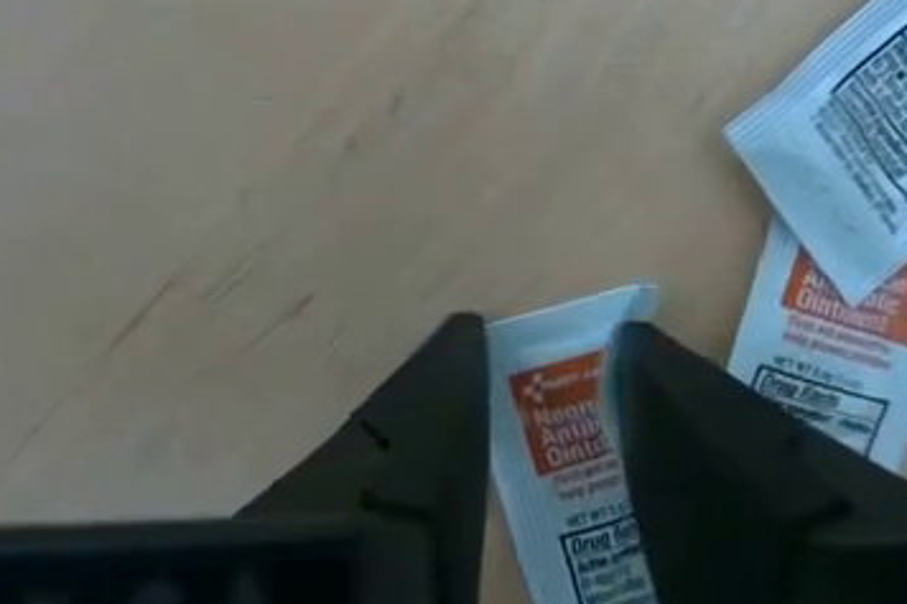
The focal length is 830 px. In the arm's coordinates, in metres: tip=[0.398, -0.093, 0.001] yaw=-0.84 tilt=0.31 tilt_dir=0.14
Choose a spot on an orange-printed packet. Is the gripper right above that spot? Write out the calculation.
Orange-printed packet: pixel (559, 439)
Where the gripper would land: (557, 353)
Error right in the picture ≈ 0.000 m
Error up in the picture ≈ -0.012 m
Picture right, in the arm's axes = (cos(yaw), sin(yaw)) = (cos(-0.84), sin(-0.84)) = (0.667, -0.745)
Picture up, in the arm's axes = (-sin(yaw), cos(yaw)) = (0.745, 0.667)
Move = error right × picture right + error up × picture up = 0.000 × (0.667, -0.745) + (-0.012) × (0.745, 0.667) = (-0.009, -0.008) m
Target = tip + move = (0.398, -0.093) + (-0.009, -0.008) = (0.389, -0.101) m
Length of the move = √((-0.009)² + (-0.008)²) = 0.012 m
Lined up (within 0.02 m)? 0.012 < 0.02, so yes
